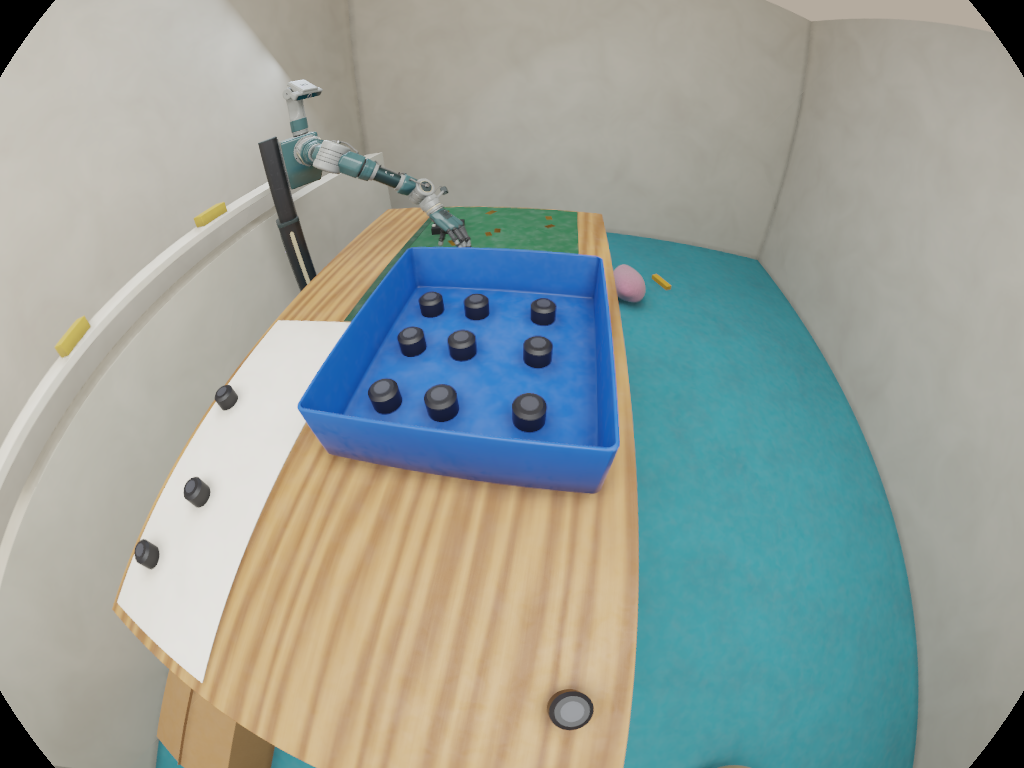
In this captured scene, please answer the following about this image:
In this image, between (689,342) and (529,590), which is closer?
(529,590)

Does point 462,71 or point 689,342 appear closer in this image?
point 689,342

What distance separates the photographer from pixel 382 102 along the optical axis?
7.900 feet

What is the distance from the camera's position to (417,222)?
59.06 inches

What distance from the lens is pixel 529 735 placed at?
13.39 inches

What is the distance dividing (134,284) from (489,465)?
138.7 centimetres

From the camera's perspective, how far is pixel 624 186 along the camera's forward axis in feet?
9.135

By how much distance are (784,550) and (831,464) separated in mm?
681

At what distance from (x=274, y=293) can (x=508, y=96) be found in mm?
2403

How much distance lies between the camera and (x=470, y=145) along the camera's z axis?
8.856 ft

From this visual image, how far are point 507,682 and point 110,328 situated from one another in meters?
1.995

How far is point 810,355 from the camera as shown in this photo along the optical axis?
78.00 inches

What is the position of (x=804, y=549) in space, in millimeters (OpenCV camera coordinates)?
(1309, 741, 1113)

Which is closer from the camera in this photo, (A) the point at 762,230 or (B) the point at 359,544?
(B) the point at 359,544

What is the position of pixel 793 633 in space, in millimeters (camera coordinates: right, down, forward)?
(1129, 1000, 875)

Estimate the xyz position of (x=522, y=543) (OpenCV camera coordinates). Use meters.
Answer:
(0.018, 0.266, 0.561)

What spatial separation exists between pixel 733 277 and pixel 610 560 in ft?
9.973

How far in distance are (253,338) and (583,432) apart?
5.279 feet

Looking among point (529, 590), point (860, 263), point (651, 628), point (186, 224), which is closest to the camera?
point (529, 590)

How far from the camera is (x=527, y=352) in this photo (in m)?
0.801

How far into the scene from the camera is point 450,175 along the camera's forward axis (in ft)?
9.626

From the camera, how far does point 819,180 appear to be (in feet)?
5.877

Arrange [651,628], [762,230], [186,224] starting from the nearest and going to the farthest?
1. [651,628]
2. [186,224]
3. [762,230]
